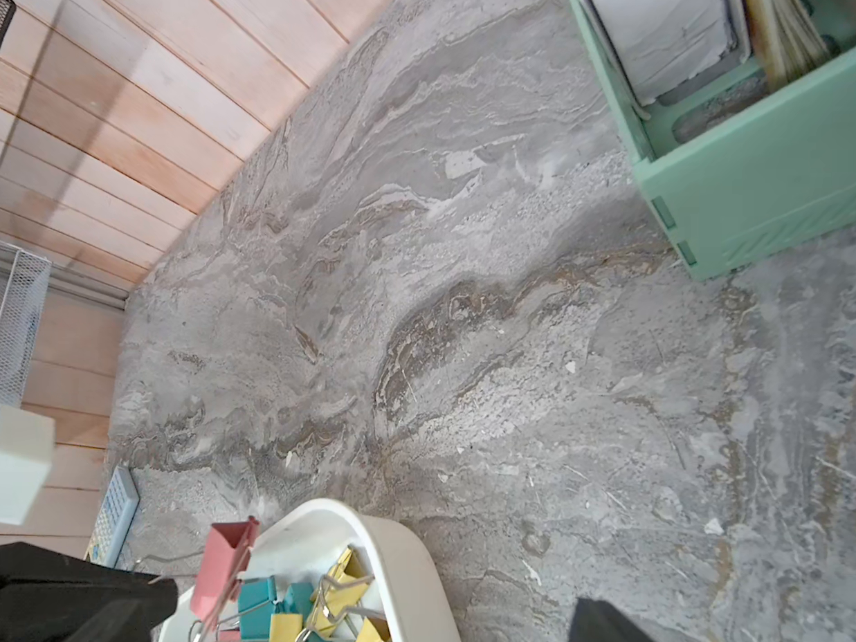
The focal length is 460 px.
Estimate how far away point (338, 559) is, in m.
0.321
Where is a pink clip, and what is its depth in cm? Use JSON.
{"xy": [230, 540], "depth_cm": 24.2}
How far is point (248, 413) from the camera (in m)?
0.465
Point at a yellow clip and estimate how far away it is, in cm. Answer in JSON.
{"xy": [285, 623], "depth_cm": 30.1}
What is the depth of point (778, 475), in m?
0.179
